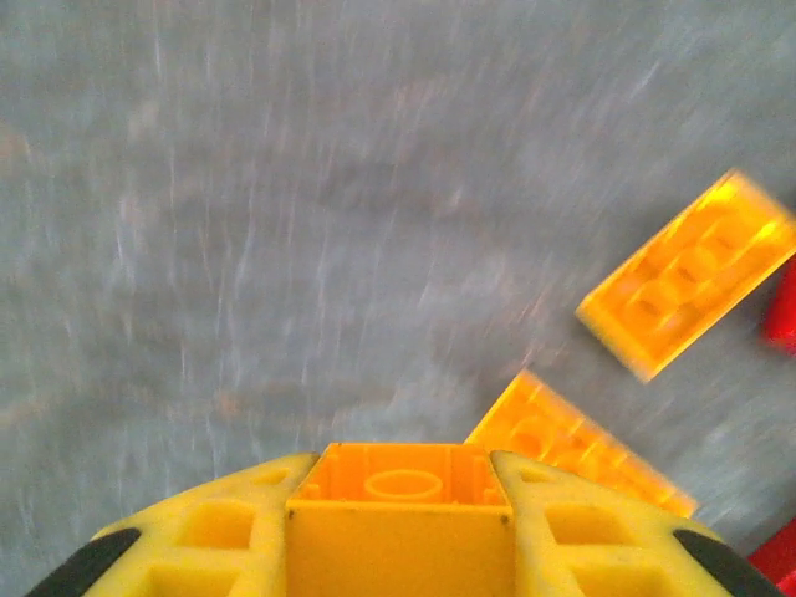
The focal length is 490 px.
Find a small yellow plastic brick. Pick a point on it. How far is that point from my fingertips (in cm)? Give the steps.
Where the fingertips would meet: at (405, 477), depth ~ 9.3 cm
Small yellow plastic brick: at (694, 270), depth ~ 15.6 cm
Ahead = object depth - fingertip depth = 15.6 - 9.3 = 6.3 cm
Right of the fingertips ~ 9.4 cm
Down from the fingertips ~ -4.3 cm
Straight-line distance = sqrt(ahead**2 + right**2 + down**2) = sqrt(6.3**2 + 9.4**2 + (-4.3)**2) = 12.1 cm
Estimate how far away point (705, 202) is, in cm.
15.9
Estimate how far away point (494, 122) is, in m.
0.20
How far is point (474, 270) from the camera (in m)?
0.19
